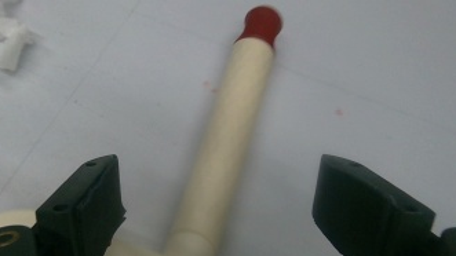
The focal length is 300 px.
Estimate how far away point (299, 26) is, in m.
0.190
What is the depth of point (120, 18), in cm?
17.8
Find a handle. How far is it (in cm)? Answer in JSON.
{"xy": [193, 244], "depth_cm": 12.2}
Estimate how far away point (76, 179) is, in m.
0.080
